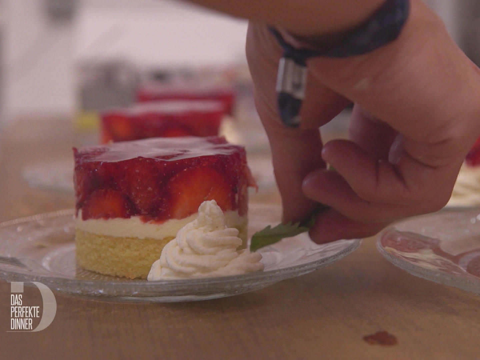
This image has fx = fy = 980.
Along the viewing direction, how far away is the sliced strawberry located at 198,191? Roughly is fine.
Close to 0.45 meters.
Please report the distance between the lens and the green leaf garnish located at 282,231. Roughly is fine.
About 0.44 meters from the camera.
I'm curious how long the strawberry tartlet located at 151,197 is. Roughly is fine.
0.08 meters, roughly.
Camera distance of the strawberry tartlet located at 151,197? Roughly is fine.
It's about 0.45 meters away.
